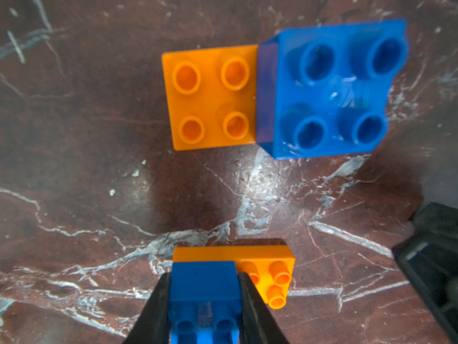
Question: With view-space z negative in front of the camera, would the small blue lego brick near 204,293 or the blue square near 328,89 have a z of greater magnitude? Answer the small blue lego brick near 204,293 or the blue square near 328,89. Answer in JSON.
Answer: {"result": "the small blue lego brick"}

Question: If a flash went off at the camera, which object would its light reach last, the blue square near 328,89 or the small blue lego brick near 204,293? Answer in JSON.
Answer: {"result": "the small blue lego brick"}

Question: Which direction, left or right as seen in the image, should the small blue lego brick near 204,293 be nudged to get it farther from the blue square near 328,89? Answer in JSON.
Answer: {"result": "left"}

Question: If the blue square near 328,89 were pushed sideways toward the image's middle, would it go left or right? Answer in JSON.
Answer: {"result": "left"}

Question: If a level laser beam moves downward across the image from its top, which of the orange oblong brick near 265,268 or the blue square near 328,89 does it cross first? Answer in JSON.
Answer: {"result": "the blue square"}

